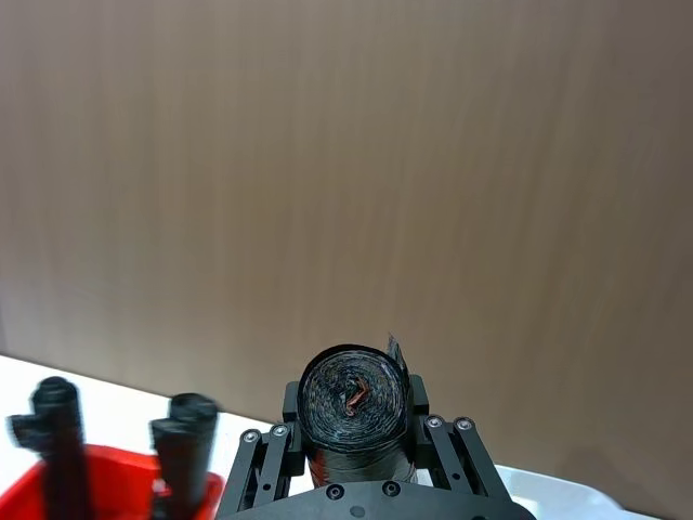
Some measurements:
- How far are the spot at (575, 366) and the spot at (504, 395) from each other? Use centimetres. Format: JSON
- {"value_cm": 8}
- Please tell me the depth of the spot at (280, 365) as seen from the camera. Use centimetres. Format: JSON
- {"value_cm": 54}
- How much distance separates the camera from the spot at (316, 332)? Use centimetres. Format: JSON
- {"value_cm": 52}
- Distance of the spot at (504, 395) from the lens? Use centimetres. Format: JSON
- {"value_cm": 49}
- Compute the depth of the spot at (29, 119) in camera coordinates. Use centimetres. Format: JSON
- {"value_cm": 51}
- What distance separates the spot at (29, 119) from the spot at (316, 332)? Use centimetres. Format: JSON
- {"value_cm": 43}
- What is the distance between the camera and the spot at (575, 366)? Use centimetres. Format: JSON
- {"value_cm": 46}
